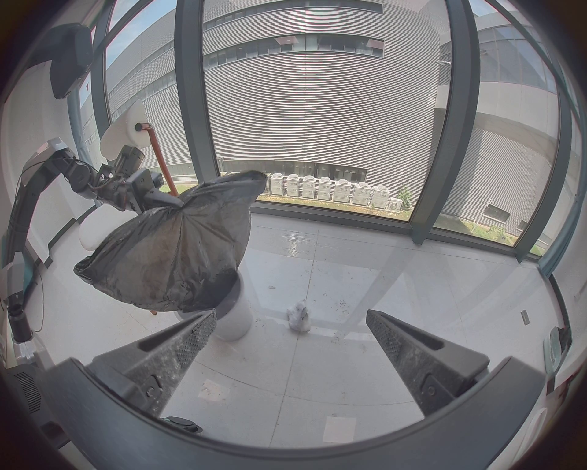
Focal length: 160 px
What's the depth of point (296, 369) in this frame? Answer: About 43.6 centimetres.
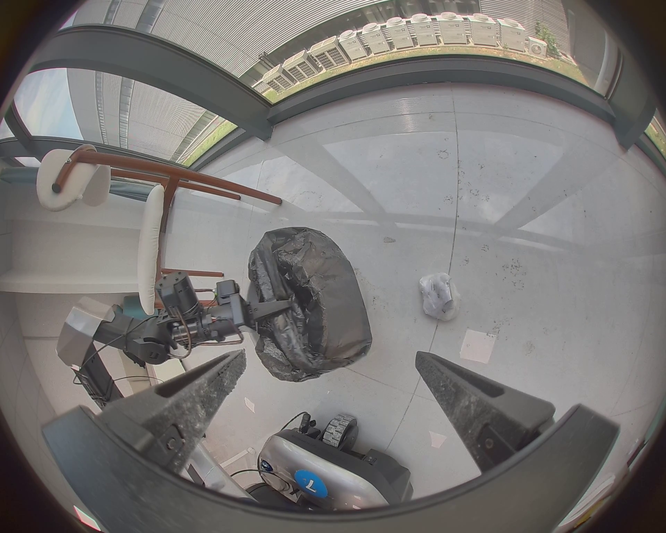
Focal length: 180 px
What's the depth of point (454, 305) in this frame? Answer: About 28.7 centimetres.
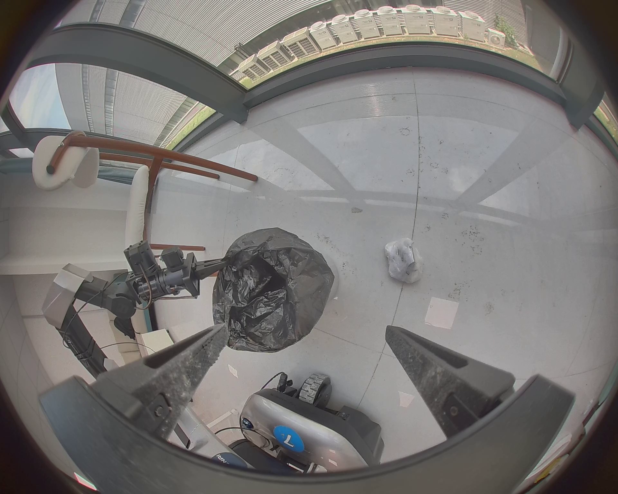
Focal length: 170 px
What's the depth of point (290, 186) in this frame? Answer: About 57.5 centimetres.
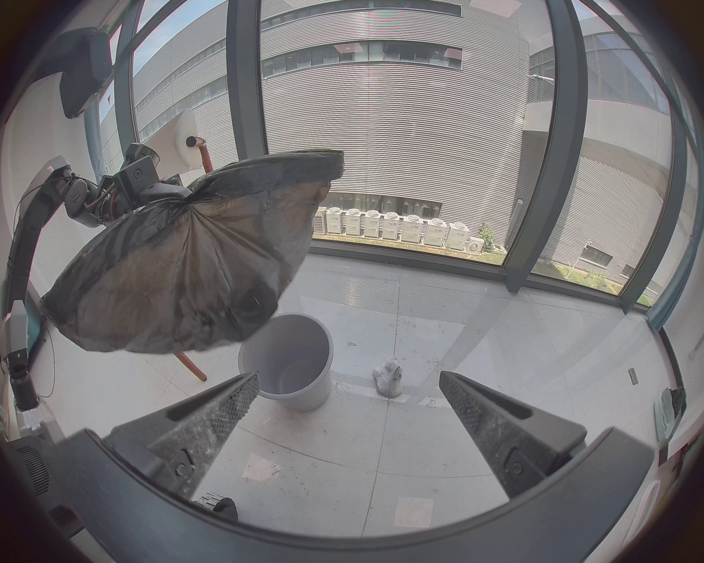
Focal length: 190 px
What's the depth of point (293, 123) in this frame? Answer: About 72.7 centimetres.
